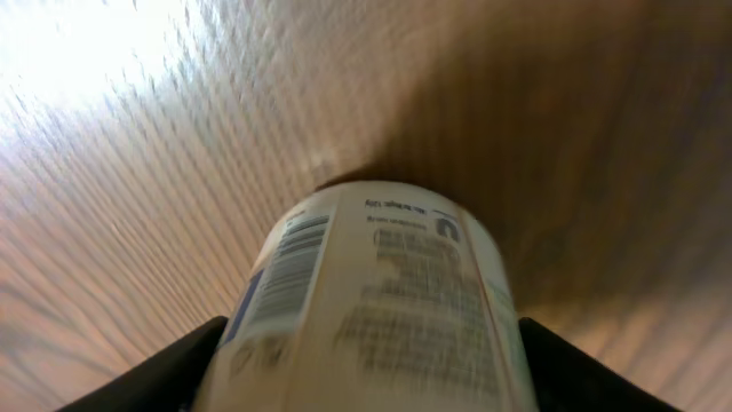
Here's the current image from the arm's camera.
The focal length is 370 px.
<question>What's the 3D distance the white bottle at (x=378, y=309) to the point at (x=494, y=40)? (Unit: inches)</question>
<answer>It comes to 2.1 in.</answer>
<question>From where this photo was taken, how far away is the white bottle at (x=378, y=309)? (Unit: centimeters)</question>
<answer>Estimated at 6.1 cm.</answer>
